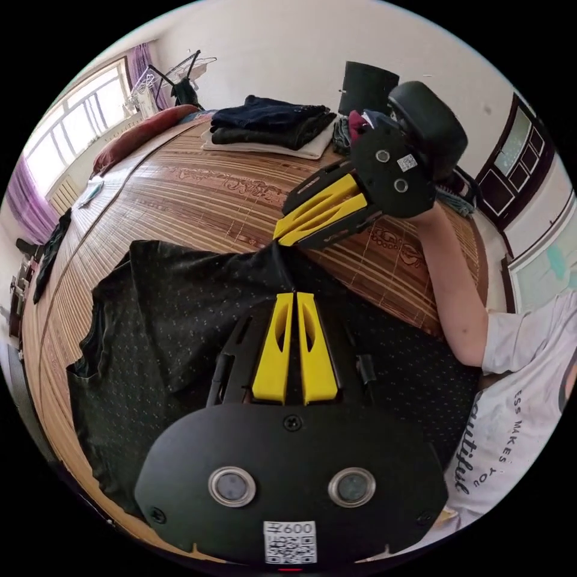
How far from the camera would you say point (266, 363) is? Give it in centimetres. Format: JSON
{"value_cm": 7.3}
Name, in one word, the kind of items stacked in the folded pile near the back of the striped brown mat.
Clothes
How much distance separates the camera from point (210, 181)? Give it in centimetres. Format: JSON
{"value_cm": 31.1}
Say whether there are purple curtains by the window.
Yes, there are.
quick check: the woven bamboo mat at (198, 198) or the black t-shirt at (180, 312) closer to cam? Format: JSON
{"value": "black t-shirt"}
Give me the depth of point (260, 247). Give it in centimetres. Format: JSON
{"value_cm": 28.8}
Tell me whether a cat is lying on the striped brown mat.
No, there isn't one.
